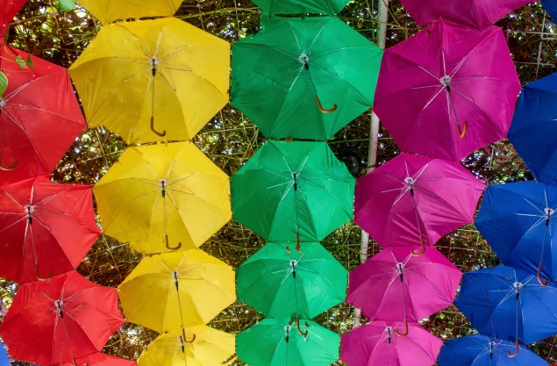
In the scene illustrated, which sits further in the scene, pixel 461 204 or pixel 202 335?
pixel 202 335

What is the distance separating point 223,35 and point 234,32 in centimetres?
11

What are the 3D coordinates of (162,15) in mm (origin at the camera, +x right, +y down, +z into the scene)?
(-803, -1163, 3388)

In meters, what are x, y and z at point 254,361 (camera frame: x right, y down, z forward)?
(-0.29, 2.16, 5.99)

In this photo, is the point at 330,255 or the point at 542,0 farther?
the point at 330,255

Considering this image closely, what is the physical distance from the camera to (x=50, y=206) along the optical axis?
13.6 ft

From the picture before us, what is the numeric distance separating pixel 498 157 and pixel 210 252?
132 inches

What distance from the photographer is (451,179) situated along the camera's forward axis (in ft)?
13.8

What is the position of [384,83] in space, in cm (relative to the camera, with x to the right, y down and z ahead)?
(82, -77, 375)

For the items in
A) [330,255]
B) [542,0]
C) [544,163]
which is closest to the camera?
[542,0]

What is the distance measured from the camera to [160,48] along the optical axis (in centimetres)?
353

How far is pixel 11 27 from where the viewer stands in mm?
4032

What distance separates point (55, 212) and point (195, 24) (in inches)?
79.2

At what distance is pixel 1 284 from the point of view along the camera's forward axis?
5416 mm

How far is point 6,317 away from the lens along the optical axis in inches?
185

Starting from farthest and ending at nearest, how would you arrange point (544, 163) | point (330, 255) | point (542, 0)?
point (330, 255) → point (544, 163) → point (542, 0)

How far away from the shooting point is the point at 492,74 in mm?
3554

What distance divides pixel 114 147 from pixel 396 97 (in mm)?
2835

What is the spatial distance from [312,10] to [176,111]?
127 centimetres

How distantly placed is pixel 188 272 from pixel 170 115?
188cm

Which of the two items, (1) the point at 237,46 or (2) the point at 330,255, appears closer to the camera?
(1) the point at 237,46

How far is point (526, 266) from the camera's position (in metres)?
4.51

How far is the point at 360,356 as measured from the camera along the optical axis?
19.9 feet
